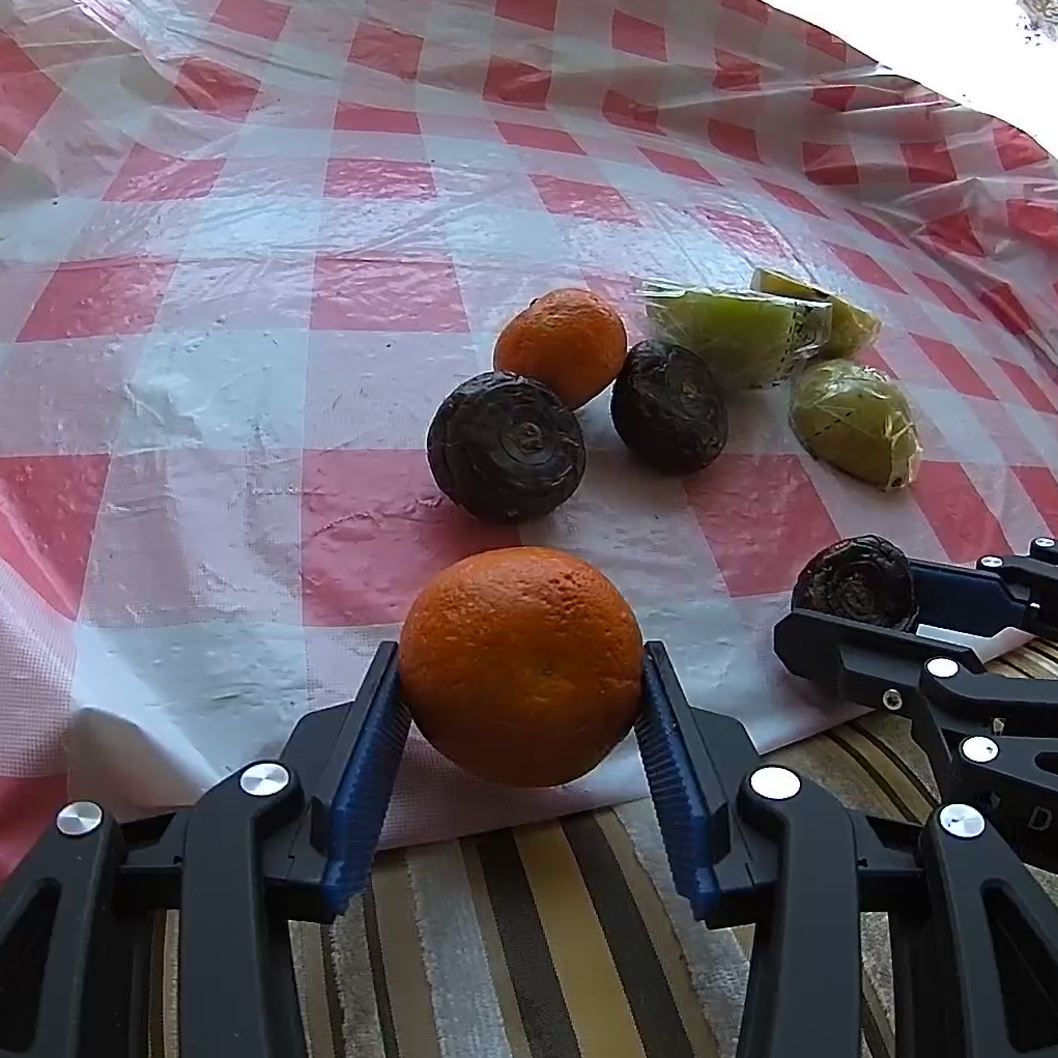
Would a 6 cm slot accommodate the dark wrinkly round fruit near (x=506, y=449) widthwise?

Yes.

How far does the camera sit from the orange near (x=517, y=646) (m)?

Measured from the camera, the orange near (x=517, y=646) is 0.099 m away.

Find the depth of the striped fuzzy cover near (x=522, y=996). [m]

The striped fuzzy cover near (x=522, y=996) has a depth from the camera of 0.087 m.

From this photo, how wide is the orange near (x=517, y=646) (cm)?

The real-world width of the orange near (x=517, y=646) is close to 4.1 cm.

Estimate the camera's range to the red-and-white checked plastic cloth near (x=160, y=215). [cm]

The red-and-white checked plastic cloth near (x=160, y=215) sits 23.5 cm from the camera.

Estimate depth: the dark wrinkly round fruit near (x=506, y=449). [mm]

The dark wrinkly round fruit near (x=506, y=449) is at a depth of 158 mm.

